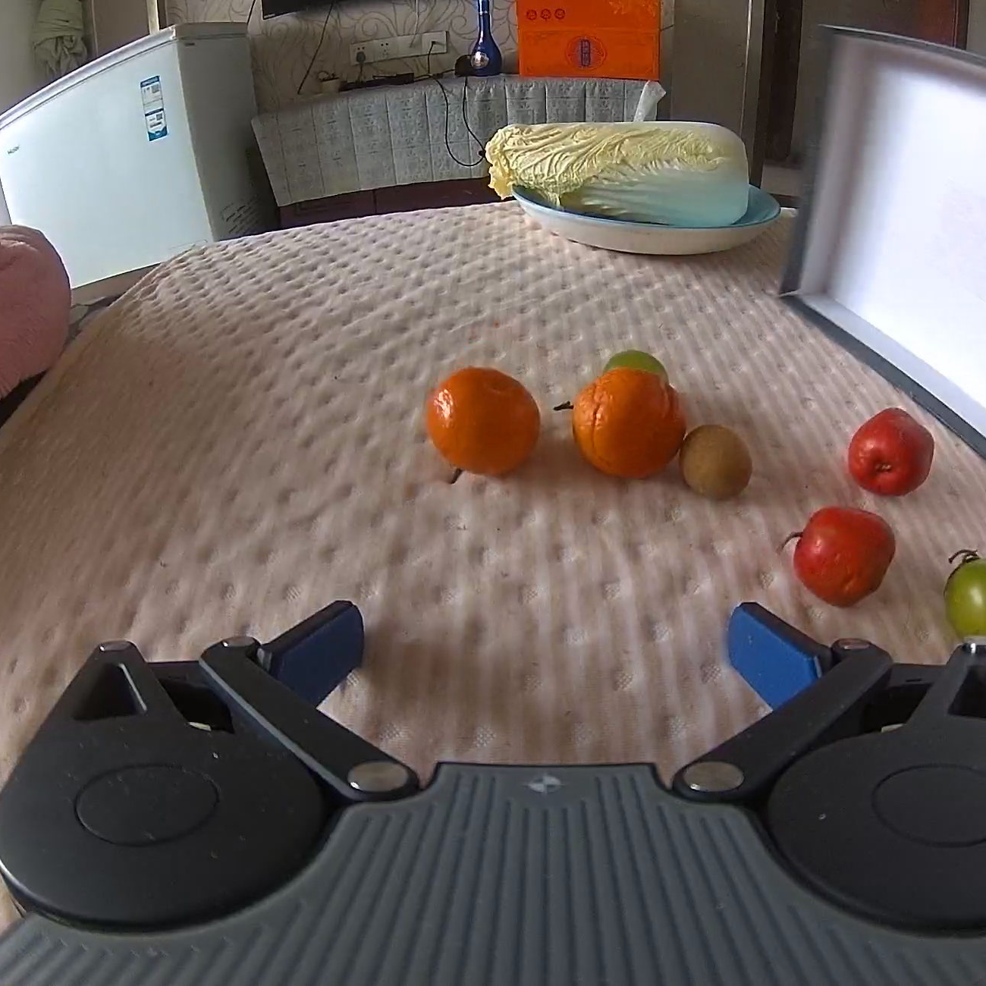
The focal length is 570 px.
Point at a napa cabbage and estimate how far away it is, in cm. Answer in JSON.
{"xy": [625, 171], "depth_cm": 35.2}
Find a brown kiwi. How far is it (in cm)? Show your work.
Location: (716, 461)
Endpoints: (704, 497), (727, 428)
Apparent span = √((727 - 704)² + (497 - 428)²) = 73 px
True span ≈ 2.5 cm
Depth = focal length · true span / apparent span = 570 · 2.5 / 73 = 19.5 cm
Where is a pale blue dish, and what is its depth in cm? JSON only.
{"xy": [648, 232], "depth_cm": 32.7}
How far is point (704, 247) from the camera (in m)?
0.341
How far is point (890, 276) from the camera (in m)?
0.263
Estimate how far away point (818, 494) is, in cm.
19.5
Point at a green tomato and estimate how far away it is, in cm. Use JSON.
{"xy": [985, 601], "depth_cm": 13.3}
